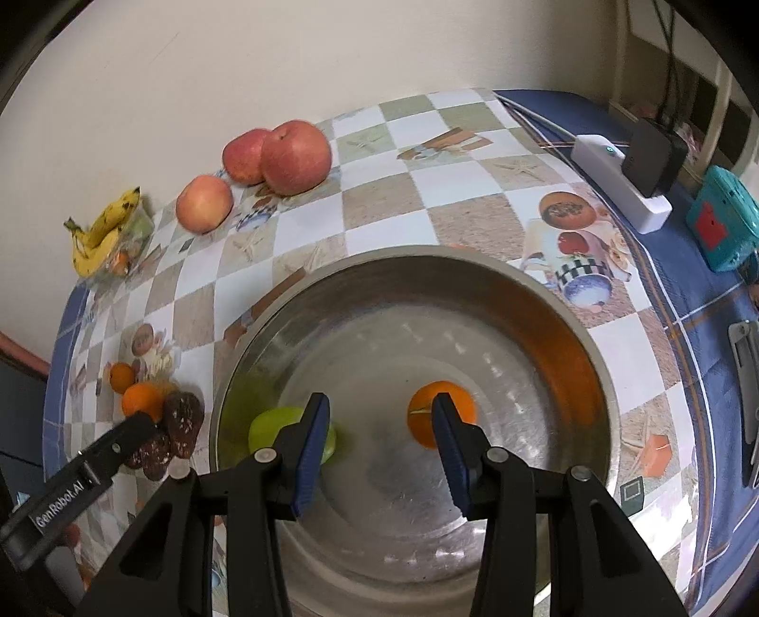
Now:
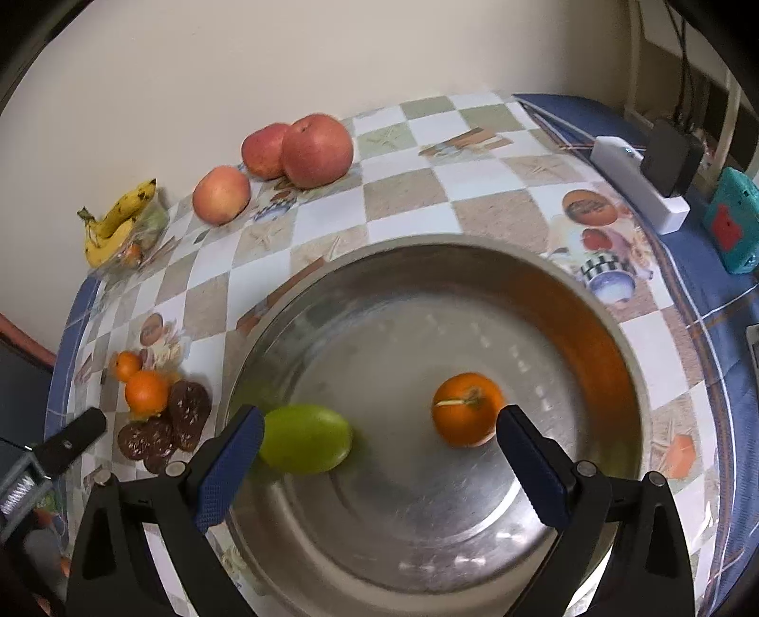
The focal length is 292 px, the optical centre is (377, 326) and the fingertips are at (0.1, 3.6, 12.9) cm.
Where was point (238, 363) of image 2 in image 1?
[227, 374]
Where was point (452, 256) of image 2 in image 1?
[426, 267]
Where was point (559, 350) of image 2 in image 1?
[531, 356]
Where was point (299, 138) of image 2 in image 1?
[278, 146]
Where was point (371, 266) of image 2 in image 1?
[348, 278]
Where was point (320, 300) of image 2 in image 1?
[302, 311]
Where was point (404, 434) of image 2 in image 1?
[384, 437]
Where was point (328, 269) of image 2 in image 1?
[308, 281]
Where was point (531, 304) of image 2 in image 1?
[502, 311]
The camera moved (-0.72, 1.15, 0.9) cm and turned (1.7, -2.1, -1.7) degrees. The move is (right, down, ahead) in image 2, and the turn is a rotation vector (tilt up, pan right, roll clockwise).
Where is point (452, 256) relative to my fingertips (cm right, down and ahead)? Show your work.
Same point in image 1: (426, 267)
Lens distortion: too large to triangulate
Estimated depth ≈ 16.7 cm
Right of the camera ≈ 4.5 cm
Down from the camera ≈ -4.2 cm
Offset = (right, down, depth) − fingertips = (4.5, -4.2, 16.7) − (0.1, 3.6, 12.9) = (4.4, -7.8, 3.8) cm
Would the fingertips close on that exact spot? no
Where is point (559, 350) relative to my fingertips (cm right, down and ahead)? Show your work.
Same point in image 1: (531, 356)
Lens distortion: noticeable, but triangulation still works here
With the camera's turn undone = (531, 356) rotated by (-1.7, 2.1, 1.7) degrees = (544, 370)
Shift in y = 370 − 350 = 20 px
Pixels from centre = 370 − 326 = 44 px
Depth = (focal length × move down − pixels from centre × move ahead) / shift = (292 × 1.15 − 44 × 0.9) / 20 = (335.8 − 39.6) / 20 = 296.2 / 20 = 14.8 cm
Right of the camera ≈ 10.8 cm
Down from the camera ≈ 1.4 cm
Offset = (right, down, depth) − fingertips = (10.8, 1.4, 14.8) − (0.1, 3.6, 12.9) = (10.7, -2.2, 1.9) cm
Would the fingertips close on that exact spot? no
